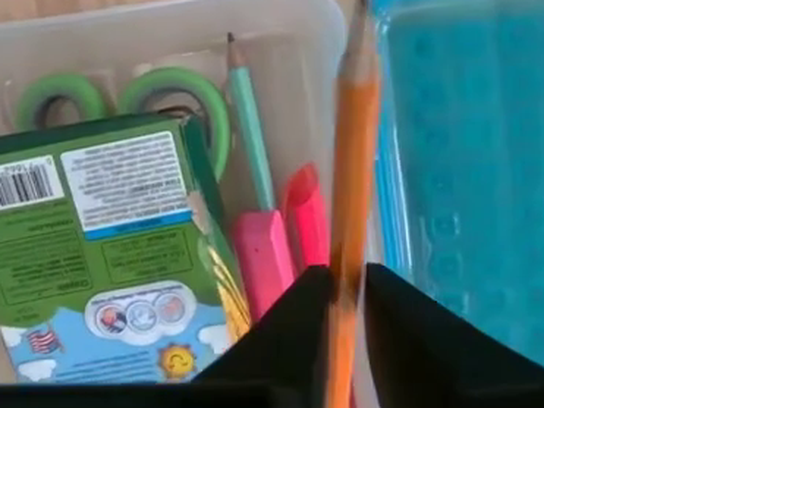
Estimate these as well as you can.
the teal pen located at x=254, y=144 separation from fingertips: 76 millimeters
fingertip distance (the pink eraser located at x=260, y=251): 66 millimeters
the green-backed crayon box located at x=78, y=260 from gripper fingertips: 83 millimeters
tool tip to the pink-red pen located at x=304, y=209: 64 millimeters
